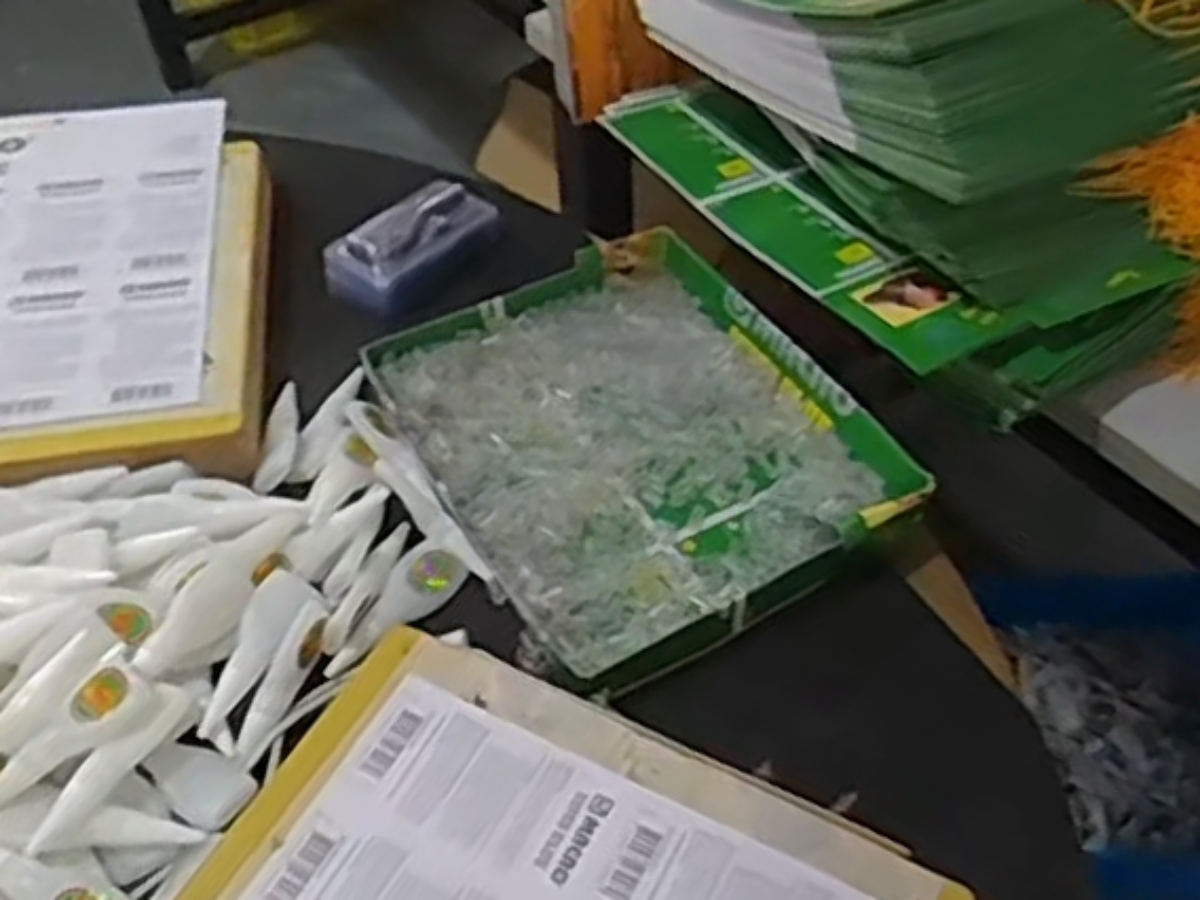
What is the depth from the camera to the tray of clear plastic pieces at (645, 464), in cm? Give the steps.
Opposite edges: (536, 279), (757, 623)
Actual span across the view ~ 22.4 cm
Span in pixels = sqrt((757 - 536)**2 + (623 - 279)**2) = 409 px
Focal length ~ 1230 px
Distance = focal length * actual span / span in pixels = 1230 * 22.4 / 409 = 67.4 cm
